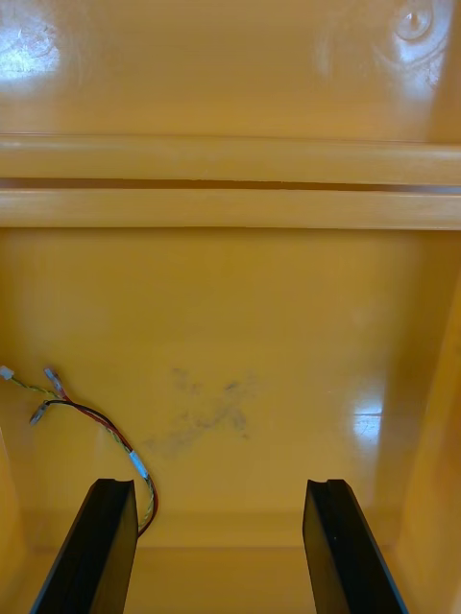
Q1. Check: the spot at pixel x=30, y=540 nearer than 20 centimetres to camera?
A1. nope

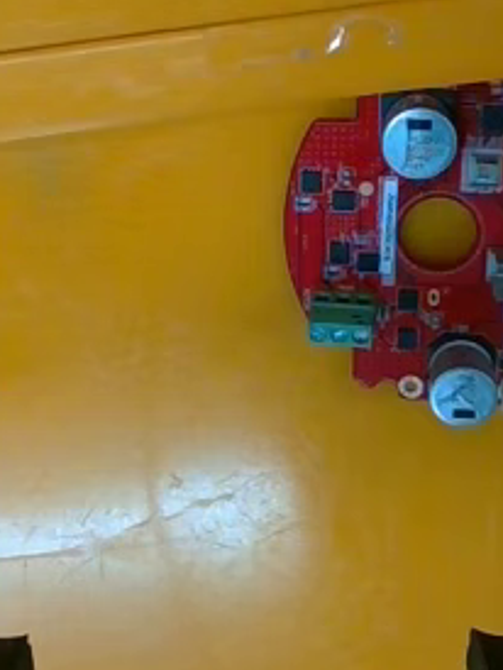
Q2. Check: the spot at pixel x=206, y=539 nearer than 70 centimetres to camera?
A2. yep

